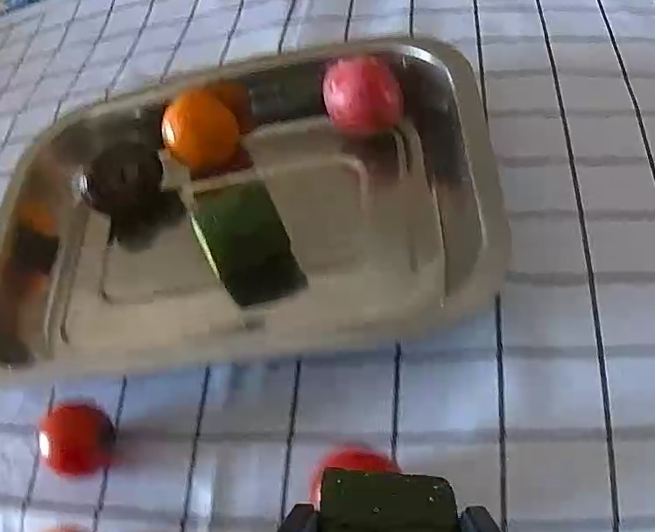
**Question:** Estimate the distance from the camera to the spot at <524, 198>. Use a full sentence.
**Answer:** The spot at <524, 198> has a depth from the camera of 29.8 centimetres.

**Question:** Can you tell if the spot at <497, 56> is closer to the camera than the spot at <440, 103>? Reply YES or NO.
**Answer:** NO

**Question:** Assess if the spot at <234, 352> is at a larger distance from the camera than the spot at <433, 264>. Reply YES or NO.
**Answer:** NO

**Question:** How long would a straight line from the spot at <524, 198> to the spot at <234, 352> be? Use a full sentence.
**Answer:** A straight line from the spot at <524, 198> to the spot at <234, 352> would be 15.3 centimetres long.

